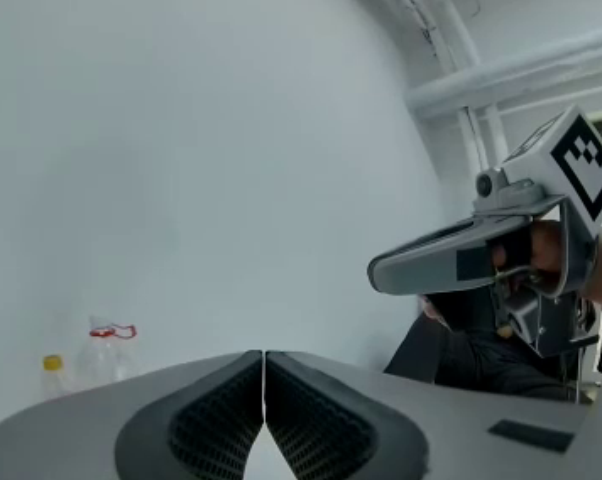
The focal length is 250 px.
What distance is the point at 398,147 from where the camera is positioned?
106.2 cm

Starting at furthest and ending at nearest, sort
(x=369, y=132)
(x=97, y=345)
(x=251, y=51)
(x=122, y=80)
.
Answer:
1. (x=369, y=132)
2. (x=251, y=51)
3. (x=122, y=80)
4. (x=97, y=345)

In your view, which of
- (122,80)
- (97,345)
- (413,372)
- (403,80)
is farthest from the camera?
(403,80)

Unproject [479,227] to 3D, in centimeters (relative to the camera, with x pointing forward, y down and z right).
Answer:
(16.9, -0.8, 12.9)

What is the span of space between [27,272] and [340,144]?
822mm

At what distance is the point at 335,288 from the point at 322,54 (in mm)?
755

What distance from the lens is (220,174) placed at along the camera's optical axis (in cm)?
49.1

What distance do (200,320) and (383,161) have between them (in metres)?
0.847

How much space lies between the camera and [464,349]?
80.2 centimetres

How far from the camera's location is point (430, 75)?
1.582 meters

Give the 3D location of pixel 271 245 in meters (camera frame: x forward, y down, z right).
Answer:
(0.579, 0.014, -0.067)

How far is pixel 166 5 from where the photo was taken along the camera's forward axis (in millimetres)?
390

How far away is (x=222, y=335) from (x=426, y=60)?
2.233m

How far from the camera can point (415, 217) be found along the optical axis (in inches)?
44.69

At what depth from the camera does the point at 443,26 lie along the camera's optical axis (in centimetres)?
157.0

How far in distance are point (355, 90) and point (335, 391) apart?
1.008 m

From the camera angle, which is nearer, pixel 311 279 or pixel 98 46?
pixel 98 46

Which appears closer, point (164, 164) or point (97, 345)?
point (97, 345)

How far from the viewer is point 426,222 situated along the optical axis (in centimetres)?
124.3

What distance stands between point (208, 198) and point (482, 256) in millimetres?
449

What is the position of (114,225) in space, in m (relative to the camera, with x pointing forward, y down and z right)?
(0.352, -0.021, -0.306)

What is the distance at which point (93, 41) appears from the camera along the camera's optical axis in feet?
0.985

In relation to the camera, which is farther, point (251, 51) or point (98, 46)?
point (251, 51)
